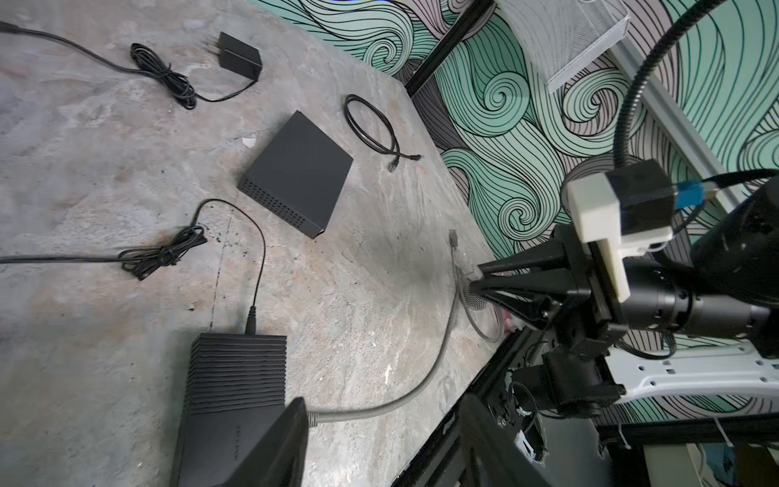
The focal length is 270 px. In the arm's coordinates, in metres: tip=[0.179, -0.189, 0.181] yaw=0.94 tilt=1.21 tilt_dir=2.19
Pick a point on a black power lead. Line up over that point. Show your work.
Black power lead: pixel (142, 261)
Going straight down, the gripper lands at: (239, 437)
Error right in the picture ≈ -0.097 m
Error up in the picture ≈ 0.102 m
Picture right, in the arm's axes = (cos(yaw), sin(yaw)) = (cos(0.94), sin(0.94)) = (0.590, 0.808)
Picture up, in the arm's axes = (-sin(yaw), cos(yaw)) = (-0.808, 0.590)
Move = error right * picture right + error up * picture up = -0.097 * (0.590, 0.808) + 0.102 * (-0.808, 0.590) = (-0.140, -0.018) m
Target = tip + move = (0.179, -0.189) + (-0.140, -0.018) = (0.039, -0.207) m
Length of the move = sqrt((-0.140)^2 + (-0.018)^2) = 0.141 m
Lined up already (within 0.02 m)? 0.141 >= 0.02, so no
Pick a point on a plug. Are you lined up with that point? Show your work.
Plug: pixel (239, 56)
Going straight down, the gripper lands at: (239, 437)
Error right in the picture ≈ -0.114 m
Error up in the picture ≈ 0.395 m
Picture right, in the arm's axes = (cos(yaw), sin(yaw)) = (cos(0.94), sin(0.94)) = (0.590, 0.808)
Picture up, in the arm's axes = (-sin(yaw), cos(yaw)) = (-0.808, 0.590)
Move = error right * picture right + error up * picture up = -0.114 * (0.590, 0.808) + 0.395 * (-0.808, 0.590) = (-0.386, 0.141) m
Target = tip + move = (0.179, -0.189) + (-0.386, 0.141) = (-0.207, -0.048) m
Length of the move = sqrt((-0.386)^2 + 0.141^2) = 0.411 m
Lined up (within 0.02 m)? 0.411 >= 0.02, so no
